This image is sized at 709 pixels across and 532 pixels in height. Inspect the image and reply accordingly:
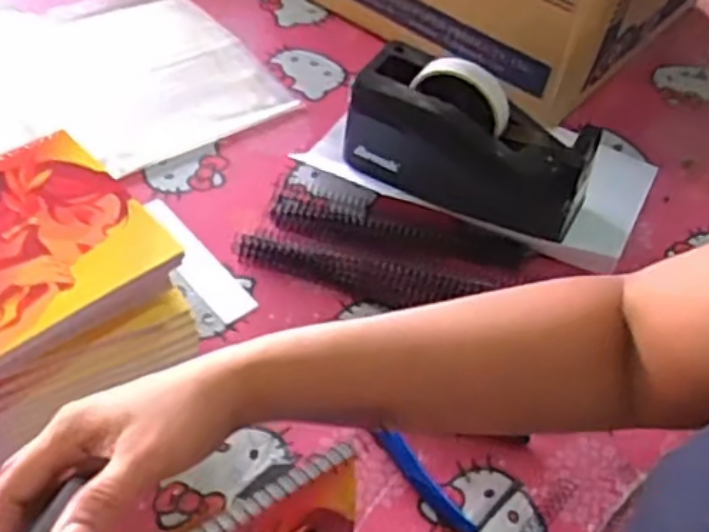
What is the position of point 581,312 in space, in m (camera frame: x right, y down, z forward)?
(0.111, 0.023, 0.403)

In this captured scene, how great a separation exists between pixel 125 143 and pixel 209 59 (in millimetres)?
145

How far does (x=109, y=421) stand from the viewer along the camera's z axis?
360mm

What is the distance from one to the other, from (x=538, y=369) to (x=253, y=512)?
0.151 m

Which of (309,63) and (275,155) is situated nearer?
(275,155)

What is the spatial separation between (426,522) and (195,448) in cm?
21.2

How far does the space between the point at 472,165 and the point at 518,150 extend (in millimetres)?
38

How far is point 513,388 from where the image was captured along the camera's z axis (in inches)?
15.82

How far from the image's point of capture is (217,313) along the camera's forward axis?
61.1 cm

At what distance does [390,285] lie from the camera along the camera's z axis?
626 mm

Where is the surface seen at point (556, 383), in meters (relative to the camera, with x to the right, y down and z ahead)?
(0.099, 0.058, 0.401)

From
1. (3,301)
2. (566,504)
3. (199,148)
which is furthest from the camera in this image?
(199,148)

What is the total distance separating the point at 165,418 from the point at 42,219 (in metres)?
0.221

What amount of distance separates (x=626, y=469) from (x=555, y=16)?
0.387m

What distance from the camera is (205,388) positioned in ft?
1.203

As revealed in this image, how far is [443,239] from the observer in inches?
26.53

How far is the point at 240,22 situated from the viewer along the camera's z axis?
33.50 inches

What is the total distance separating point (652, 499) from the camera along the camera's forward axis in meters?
0.307

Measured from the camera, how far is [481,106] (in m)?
0.645

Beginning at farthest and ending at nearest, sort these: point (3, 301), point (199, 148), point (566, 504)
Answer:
point (199, 148)
point (566, 504)
point (3, 301)

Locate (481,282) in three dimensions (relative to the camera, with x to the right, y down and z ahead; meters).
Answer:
(0.100, 0.013, 0.646)

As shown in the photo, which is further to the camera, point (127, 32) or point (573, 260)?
point (127, 32)

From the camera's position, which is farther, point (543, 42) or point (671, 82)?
point (671, 82)
